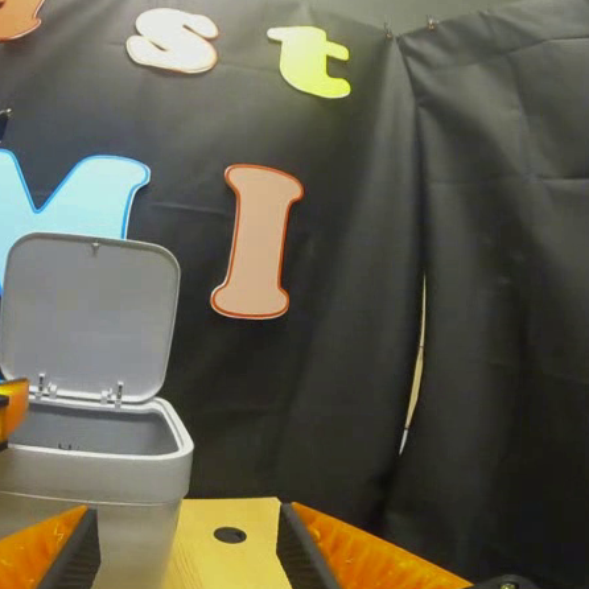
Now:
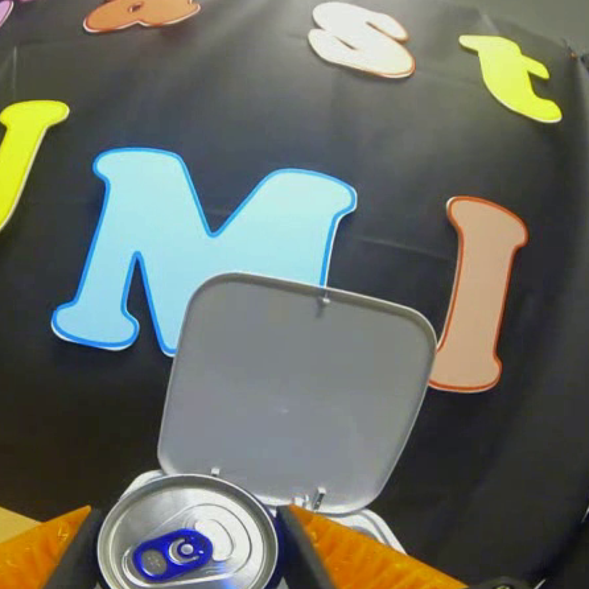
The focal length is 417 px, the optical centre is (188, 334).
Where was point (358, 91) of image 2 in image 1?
[161, 86]
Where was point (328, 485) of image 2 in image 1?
[123, 379]
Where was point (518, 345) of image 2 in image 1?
[304, 279]
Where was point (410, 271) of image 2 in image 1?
[194, 226]
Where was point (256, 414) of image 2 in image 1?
[63, 329]
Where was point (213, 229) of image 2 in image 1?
[37, 207]
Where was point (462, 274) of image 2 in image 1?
[241, 225]
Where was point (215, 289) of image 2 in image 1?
[21, 247]
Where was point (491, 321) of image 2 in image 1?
[273, 261]
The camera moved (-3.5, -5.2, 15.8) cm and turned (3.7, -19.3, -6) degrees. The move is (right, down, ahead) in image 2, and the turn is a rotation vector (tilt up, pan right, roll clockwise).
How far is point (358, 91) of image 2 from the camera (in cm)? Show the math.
In image 1: (161, 86)
Lens distortion: too large to triangulate
Depth ≈ 48.8 cm
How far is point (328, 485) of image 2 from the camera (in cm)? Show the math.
In image 1: (123, 379)
Lens distortion: too large to triangulate
Depth ≈ 31.1 cm
